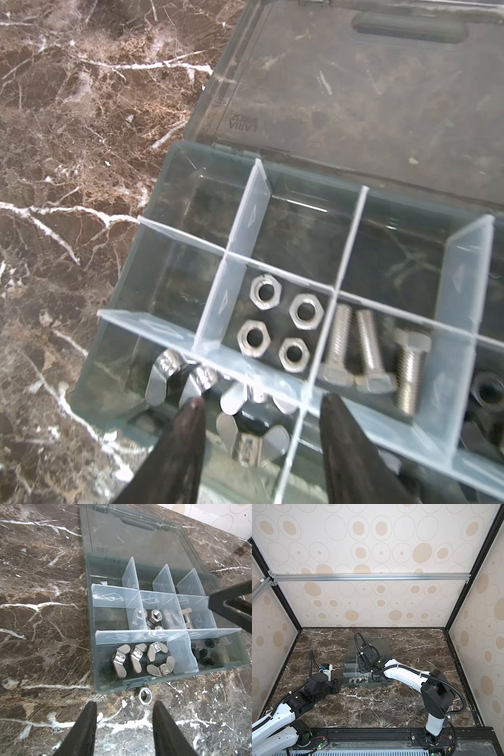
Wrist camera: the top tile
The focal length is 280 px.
(1) how far is the spot at (163, 252) from the pale translucent dividers seen at (464, 280) in real life
Solution: ~8.6 inches
(2) how far is the spot at (309, 223) from the spot at (304, 94) in real life
Solution: ~4.6 inches
(3) how far is the spot at (131, 350) from the spot at (20, 152) in real life
Solution: ~10.0 inches
(4) how far is the spot at (355, 67) from the spot at (193, 214) in real life
Solution: ~7.6 inches
